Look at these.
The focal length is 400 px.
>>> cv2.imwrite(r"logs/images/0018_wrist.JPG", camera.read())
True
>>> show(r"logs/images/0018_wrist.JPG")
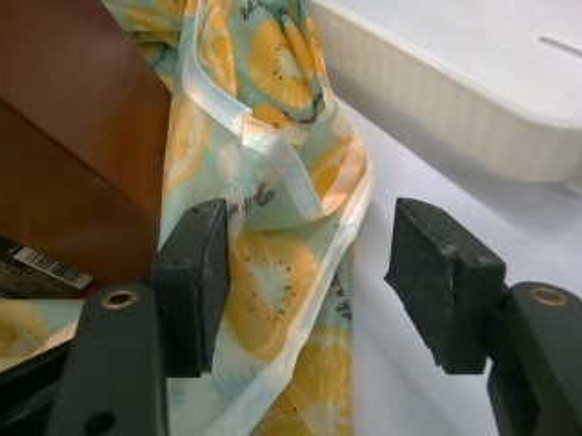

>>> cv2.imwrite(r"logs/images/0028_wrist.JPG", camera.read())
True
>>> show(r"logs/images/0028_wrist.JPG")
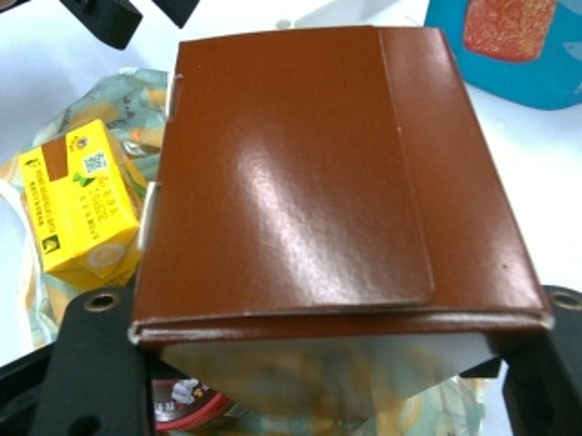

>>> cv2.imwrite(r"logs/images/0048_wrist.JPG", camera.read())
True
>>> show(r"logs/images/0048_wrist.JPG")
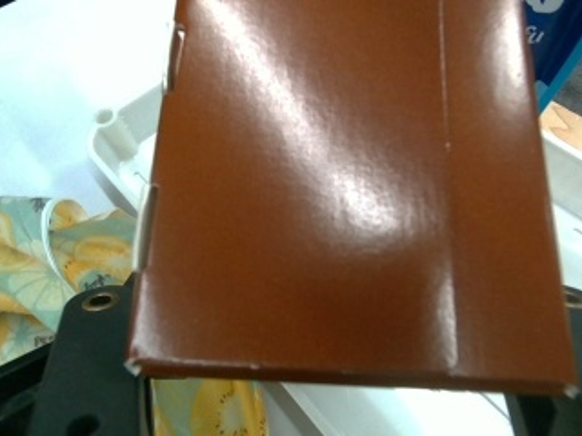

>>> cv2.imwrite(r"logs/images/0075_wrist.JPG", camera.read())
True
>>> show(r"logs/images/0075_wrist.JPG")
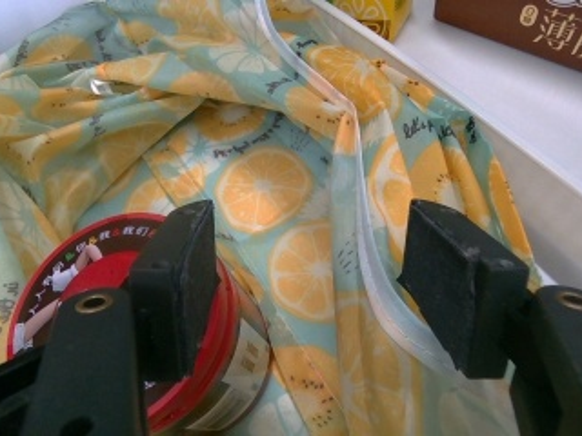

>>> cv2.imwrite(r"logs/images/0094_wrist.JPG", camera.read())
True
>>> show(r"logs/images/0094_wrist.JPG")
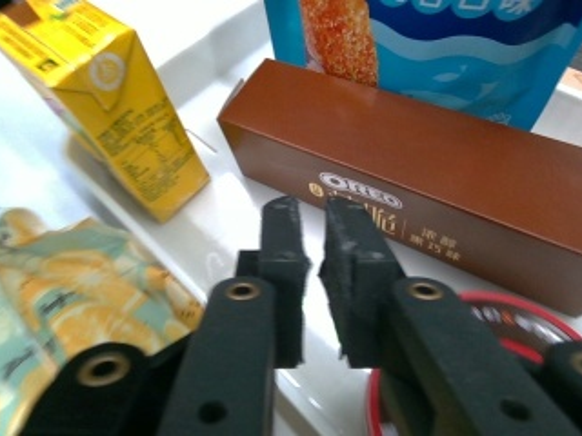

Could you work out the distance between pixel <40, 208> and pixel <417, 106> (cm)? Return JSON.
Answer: {"result_cm": 23.8}
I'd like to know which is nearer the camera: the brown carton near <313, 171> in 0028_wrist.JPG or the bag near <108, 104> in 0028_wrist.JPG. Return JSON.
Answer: {"result": "brown carton"}
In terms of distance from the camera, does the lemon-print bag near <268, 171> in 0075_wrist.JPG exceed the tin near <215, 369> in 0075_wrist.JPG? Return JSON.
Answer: {"result": true}
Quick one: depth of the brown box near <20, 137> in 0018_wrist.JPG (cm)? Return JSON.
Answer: {"result_cm": 8.1}
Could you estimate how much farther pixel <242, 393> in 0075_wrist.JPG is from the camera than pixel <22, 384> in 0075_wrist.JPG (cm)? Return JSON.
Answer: {"result_cm": 7.6}
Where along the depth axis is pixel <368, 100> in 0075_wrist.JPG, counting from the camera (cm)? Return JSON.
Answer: {"result_cm": 14.5}
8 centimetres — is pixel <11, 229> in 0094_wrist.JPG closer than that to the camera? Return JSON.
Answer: {"result": false}
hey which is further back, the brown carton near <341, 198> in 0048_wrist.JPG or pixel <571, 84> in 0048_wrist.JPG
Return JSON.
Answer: {"result": "pixel <571, 84> in 0048_wrist.JPG"}
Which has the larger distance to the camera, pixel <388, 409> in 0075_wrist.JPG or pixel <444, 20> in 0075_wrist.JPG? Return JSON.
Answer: {"result": "pixel <444, 20> in 0075_wrist.JPG"}
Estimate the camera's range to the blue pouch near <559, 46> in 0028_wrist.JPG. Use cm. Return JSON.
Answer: {"result_cm": 24.9}
